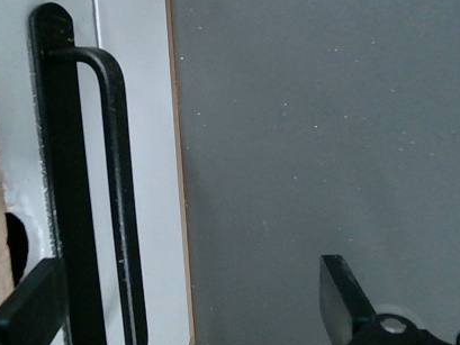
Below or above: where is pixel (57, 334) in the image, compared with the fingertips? below
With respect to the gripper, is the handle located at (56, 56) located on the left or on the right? left
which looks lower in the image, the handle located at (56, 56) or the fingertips the fingertips
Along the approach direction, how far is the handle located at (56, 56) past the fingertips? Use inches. 1.6
